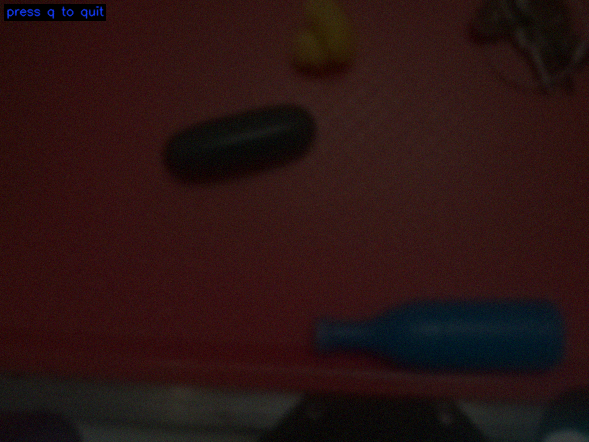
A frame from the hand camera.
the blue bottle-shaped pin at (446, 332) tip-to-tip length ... 0.120 m
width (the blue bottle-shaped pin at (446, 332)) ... 0.034 m
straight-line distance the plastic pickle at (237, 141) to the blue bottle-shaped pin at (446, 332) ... 0.140 m
